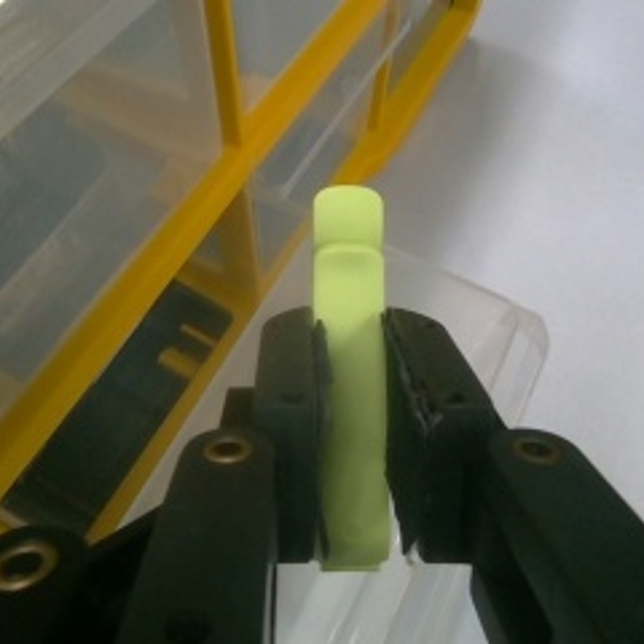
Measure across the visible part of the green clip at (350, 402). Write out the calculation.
Actual size ~ 5.8 cm
Opposite edges: (346, 186), (354, 569)
Apparent size = sqrt((354 - 346)**2 + (569 - 186)**2) = 383 px
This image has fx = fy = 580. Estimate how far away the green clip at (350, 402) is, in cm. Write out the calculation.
Distance from the camera = focal length * actual size / apparent size = 580 * 5.8 / 383 = 8.8 cm
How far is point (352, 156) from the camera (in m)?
0.30
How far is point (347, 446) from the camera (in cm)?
8.8
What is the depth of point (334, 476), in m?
0.09
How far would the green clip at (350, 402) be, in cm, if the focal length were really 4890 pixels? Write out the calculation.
Distance from the camera = focal length * actual size / apparent size = 4890 * 5.8 / 383 = 74.1 cm
